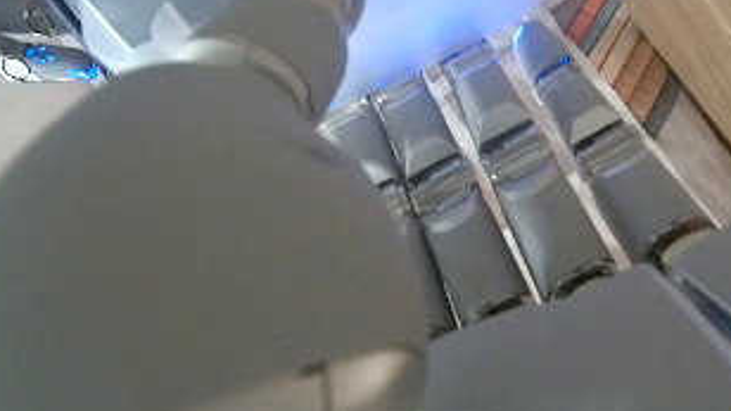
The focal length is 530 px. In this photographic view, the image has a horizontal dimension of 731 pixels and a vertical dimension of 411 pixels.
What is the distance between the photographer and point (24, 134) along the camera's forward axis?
747mm

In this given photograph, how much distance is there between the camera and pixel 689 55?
47.1cm

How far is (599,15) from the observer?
55.6 cm

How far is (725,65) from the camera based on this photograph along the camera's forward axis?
0.417 metres

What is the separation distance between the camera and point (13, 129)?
752 mm

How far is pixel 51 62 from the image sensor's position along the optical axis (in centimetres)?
28.3
